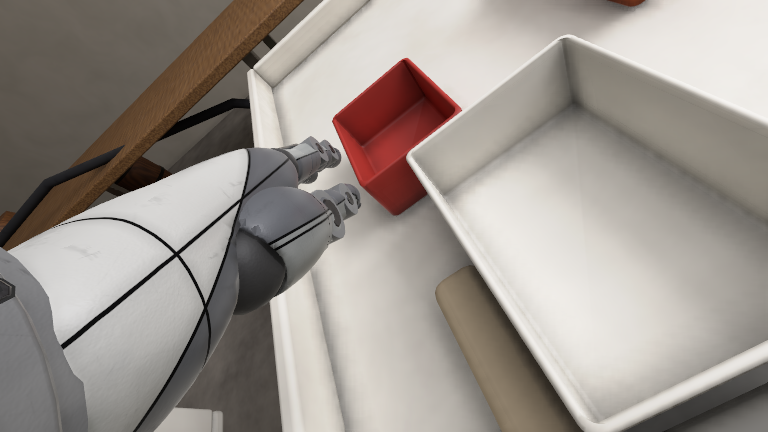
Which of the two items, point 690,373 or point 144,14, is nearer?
point 690,373

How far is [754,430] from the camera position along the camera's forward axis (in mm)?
179

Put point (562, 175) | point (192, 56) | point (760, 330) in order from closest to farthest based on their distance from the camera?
1. point (760, 330)
2. point (562, 175)
3. point (192, 56)

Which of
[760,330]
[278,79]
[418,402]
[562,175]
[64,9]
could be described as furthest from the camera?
[64,9]

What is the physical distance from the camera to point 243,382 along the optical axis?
1.642 metres

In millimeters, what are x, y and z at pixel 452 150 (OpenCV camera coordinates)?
(94, -90, 452)

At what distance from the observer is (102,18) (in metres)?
2.879

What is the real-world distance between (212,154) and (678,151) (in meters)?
3.745

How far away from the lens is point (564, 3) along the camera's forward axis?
23.08 inches

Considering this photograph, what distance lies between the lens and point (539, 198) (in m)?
0.428

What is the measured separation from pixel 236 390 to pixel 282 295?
1497 millimetres

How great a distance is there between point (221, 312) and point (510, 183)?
1.479 feet

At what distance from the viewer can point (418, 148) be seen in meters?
0.432

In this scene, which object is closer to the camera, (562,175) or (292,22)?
(562,175)

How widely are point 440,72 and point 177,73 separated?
1.928 metres

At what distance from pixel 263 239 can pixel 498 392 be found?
0.313 meters

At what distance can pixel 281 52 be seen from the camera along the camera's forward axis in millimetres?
1080

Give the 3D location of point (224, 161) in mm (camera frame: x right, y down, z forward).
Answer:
(-48, -16, 99)

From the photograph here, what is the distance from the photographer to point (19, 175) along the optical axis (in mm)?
3493

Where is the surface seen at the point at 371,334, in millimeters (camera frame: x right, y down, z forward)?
(-18, 170, 474)

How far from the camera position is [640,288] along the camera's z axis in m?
0.326

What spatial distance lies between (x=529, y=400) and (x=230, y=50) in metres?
1.746

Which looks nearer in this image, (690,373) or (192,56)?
(690,373)
